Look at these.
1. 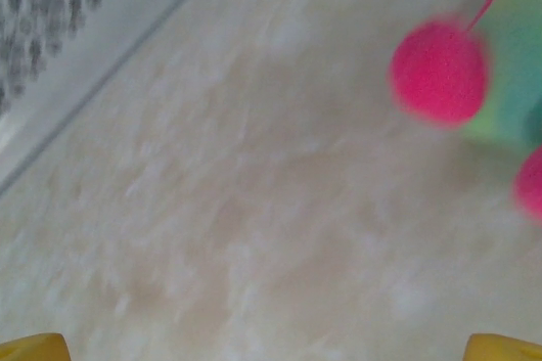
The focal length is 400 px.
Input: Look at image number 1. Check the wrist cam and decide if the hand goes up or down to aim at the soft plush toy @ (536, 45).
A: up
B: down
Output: A
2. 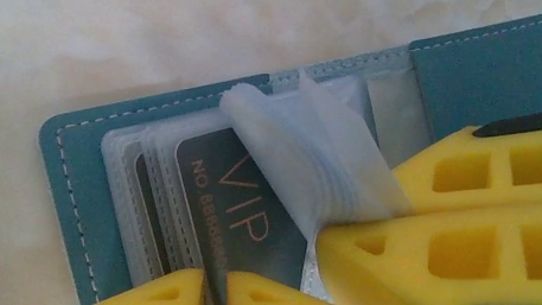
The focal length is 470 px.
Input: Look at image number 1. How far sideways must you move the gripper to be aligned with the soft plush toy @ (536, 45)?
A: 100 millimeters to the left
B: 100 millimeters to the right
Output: B
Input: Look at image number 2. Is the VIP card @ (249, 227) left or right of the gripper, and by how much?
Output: 7 millimeters to the right
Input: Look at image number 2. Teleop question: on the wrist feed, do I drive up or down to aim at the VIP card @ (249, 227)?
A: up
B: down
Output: A
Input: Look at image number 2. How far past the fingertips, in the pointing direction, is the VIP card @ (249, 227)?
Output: 8 millimeters
